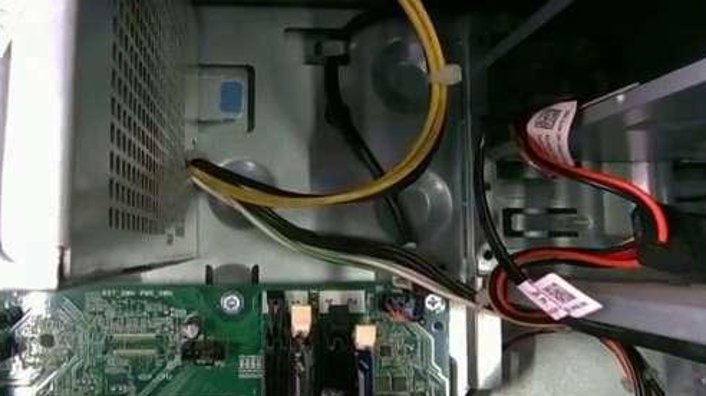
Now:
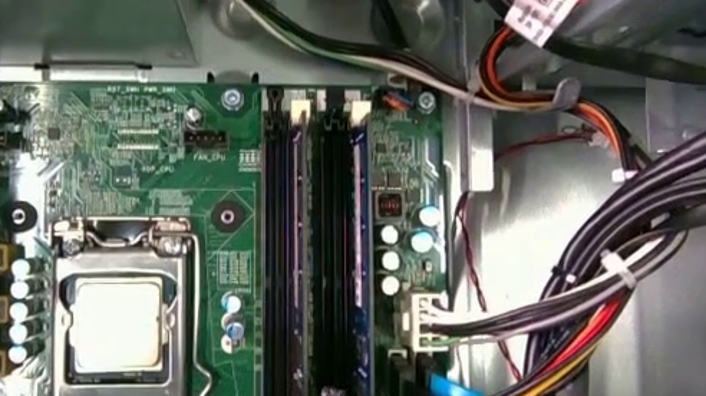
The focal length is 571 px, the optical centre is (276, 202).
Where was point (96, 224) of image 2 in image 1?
out of view
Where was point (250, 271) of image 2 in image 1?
out of view
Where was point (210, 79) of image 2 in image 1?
[208, 277]
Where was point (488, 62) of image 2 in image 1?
[497, 286]
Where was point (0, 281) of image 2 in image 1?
out of view
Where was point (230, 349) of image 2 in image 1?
out of view
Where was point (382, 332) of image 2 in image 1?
out of view
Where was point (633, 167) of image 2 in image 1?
out of view
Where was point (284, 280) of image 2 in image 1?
out of view
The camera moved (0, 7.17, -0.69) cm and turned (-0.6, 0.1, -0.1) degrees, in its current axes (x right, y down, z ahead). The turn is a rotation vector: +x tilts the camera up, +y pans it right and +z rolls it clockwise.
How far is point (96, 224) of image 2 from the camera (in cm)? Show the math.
In image 1: out of view, so can't triangulate
Depth by eye ≈ 20.4 cm
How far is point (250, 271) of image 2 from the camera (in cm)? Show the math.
In image 1: out of view, so can't triangulate
Depth by eye ≈ 20.6 cm
